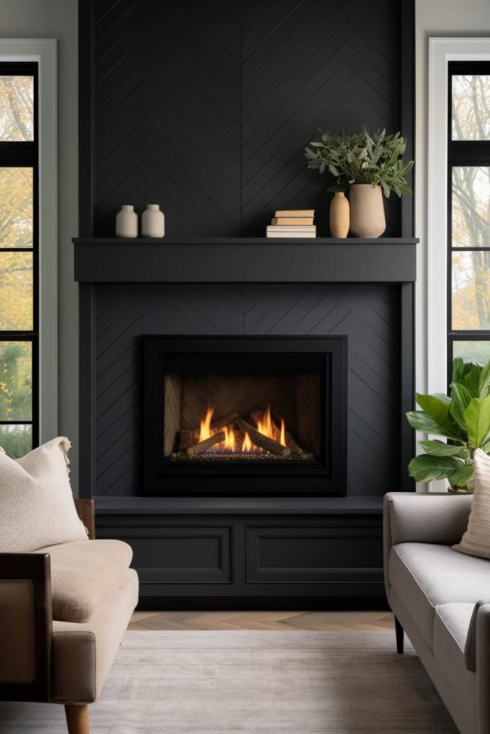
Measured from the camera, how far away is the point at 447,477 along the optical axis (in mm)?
3456

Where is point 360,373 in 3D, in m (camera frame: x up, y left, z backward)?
(-0.04, -0.60, -3.92)

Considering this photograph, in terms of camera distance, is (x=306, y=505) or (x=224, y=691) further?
(x=306, y=505)

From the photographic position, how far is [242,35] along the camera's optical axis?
12.6 feet

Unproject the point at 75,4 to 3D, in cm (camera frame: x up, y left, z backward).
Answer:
(192, 90, -398)

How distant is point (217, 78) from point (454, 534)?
8.18 feet

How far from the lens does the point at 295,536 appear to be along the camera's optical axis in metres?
3.63

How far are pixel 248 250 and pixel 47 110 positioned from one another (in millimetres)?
1347

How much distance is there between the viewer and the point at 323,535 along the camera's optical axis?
3.63 m

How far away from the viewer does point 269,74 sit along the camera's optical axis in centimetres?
383

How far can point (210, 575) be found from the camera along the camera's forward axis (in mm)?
3624

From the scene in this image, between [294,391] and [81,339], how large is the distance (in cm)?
115

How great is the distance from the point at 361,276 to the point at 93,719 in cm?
227

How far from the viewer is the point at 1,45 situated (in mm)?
3938

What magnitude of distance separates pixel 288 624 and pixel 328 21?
2.98 metres

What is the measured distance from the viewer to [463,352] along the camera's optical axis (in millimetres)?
4106

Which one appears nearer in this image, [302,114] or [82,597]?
[82,597]

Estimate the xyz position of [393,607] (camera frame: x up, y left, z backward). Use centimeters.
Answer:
(-97, -60, -302)

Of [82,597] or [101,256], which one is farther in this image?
[101,256]

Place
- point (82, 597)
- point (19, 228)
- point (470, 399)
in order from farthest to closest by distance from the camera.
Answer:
point (19, 228) → point (470, 399) → point (82, 597)

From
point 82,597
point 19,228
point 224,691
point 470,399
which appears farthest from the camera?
point 19,228

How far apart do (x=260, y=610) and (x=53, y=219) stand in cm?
227

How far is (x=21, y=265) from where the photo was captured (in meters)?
4.11
